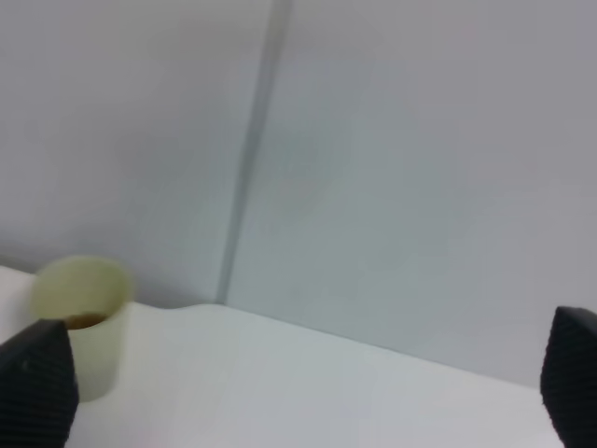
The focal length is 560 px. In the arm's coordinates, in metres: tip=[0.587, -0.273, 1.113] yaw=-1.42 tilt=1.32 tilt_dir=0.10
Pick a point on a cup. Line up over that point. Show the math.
Cup: at (86, 291)
Going straight down, the gripper lands: below the image
Offset right in the image ≈ -0.124 m
Offset up in the image ≈ 0.228 m
Image right, in the arm's axes = (cos(yaw), sin(yaw)) = (cos(-1.42), sin(-1.42)) = (0.150, -0.989)
Image up, in the arm's axes = (-sin(yaw), cos(yaw)) = (0.989, 0.150)
Move = offset right × image right + offset up × image up = -0.124 × (0.150, -0.989) + 0.228 × (0.989, 0.150) = (0.207, 0.157) m
Target = tip + move = (0.587, -0.273) + (0.207, 0.157) = (0.794, -0.116) m
Length of the move = √(0.207² + 0.157²) = 0.260 m
Lined up before moving (within 0.02 m)? 0.260 ≥ 0.02, so no
